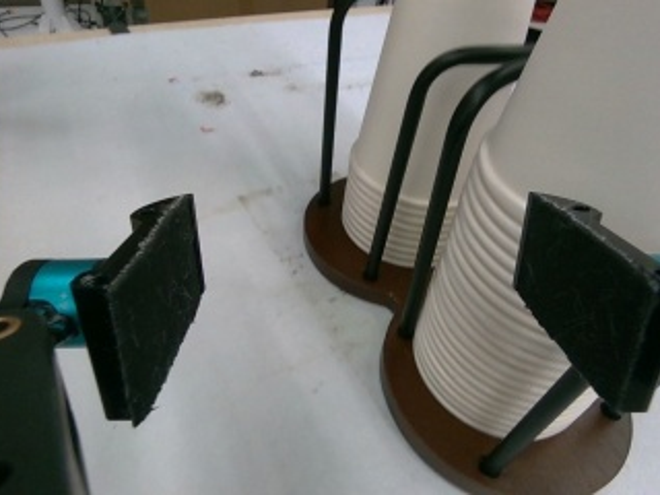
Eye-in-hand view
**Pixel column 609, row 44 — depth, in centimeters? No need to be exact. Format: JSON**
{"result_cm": 10}

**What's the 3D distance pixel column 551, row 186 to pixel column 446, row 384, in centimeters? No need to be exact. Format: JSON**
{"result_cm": 10}

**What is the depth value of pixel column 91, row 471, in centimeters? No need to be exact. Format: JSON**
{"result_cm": 17}

